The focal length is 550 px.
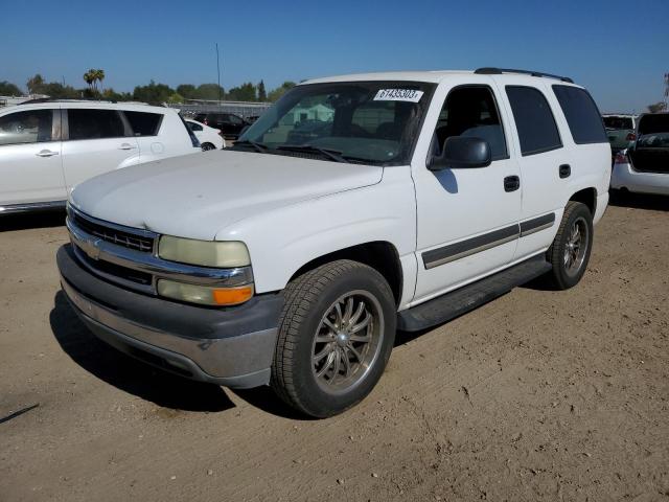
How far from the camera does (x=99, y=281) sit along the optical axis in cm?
285

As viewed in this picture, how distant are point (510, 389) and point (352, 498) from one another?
1.38 metres

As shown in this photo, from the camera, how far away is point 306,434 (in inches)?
114

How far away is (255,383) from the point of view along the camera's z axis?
2611 millimetres

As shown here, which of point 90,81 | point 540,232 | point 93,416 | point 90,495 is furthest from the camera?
point 90,81

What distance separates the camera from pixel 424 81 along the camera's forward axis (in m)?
3.60

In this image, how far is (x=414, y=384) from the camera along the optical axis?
3.43 metres

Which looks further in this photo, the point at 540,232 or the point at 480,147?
the point at 540,232

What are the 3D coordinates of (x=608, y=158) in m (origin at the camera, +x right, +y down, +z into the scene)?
(2.65, -0.89, 5.34)

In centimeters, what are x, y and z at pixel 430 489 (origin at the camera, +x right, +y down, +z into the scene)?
(43, 108, 249)

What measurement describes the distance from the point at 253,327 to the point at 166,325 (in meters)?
0.40

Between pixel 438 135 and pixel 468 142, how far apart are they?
604mm

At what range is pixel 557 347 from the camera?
398cm

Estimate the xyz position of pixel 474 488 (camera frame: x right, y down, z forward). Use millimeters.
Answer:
(632, 1077, 2504)

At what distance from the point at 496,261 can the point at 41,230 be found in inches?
243

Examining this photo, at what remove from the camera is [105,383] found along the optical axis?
3.35 metres

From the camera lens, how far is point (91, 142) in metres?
7.60

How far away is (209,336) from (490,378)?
1944mm

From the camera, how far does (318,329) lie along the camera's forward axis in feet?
9.07

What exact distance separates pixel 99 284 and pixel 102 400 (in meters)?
0.78

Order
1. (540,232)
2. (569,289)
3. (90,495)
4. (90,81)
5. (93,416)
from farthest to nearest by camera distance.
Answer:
(90,81), (569,289), (540,232), (93,416), (90,495)

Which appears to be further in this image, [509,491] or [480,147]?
[480,147]

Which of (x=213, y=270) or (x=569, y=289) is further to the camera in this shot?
(x=569, y=289)
